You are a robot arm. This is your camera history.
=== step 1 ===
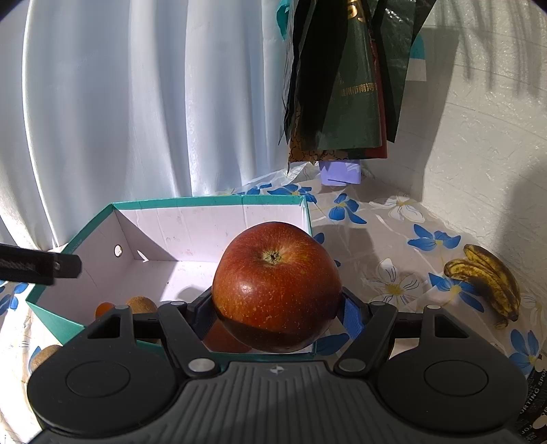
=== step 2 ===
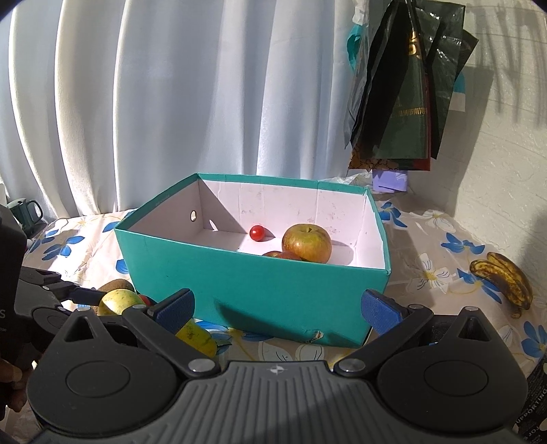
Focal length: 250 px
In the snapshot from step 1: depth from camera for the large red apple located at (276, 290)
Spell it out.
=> four inches
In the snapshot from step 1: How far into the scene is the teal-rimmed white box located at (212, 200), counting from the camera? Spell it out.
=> thirteen inches
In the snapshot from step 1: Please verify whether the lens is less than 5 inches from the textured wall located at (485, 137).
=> no
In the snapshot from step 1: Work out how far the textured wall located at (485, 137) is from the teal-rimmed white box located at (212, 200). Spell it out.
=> eighteen inches
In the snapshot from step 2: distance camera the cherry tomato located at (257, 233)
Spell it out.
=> seventeen inches
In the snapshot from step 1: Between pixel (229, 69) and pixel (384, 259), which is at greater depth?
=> pixel (229, 69)
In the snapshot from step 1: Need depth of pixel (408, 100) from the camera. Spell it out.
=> seventeen inches
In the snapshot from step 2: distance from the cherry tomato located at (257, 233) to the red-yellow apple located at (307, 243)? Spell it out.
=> five inches
